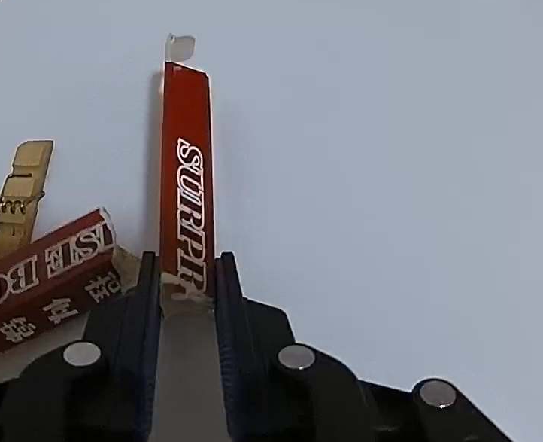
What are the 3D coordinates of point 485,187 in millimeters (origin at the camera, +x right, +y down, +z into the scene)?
(78, -10, 155)

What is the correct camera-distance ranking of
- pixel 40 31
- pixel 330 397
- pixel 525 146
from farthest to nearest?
pixel 40 31 → pixel 525 146 → pixel 330 397

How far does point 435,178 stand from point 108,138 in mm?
119

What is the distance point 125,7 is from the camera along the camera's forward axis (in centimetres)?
19.5

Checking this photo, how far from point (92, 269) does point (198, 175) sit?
44mm

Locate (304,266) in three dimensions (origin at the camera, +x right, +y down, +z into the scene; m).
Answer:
(0.010, 0.014, 0.141)

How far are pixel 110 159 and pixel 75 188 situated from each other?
0.016 m

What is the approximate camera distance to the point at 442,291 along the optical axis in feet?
0.453

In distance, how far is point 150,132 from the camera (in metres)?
0.162

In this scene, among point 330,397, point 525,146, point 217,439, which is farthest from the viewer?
point 525,146

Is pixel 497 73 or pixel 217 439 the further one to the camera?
pixel 497 73

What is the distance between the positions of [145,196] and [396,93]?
10.3 cm

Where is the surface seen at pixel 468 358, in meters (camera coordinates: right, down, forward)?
(0.061, 0.043, 0.129)

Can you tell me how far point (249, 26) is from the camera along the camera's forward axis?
0.188 m

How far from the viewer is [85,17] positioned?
0.192 meters

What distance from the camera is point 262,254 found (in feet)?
0.468

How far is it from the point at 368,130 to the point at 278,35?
0.196ft

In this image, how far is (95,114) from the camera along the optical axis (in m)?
0.165

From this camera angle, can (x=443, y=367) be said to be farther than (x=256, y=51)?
No

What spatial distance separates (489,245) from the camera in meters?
0.145

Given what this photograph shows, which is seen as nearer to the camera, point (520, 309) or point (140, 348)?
point (140, 348)

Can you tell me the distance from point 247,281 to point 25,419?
8.4 cm

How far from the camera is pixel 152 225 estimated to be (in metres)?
0.146
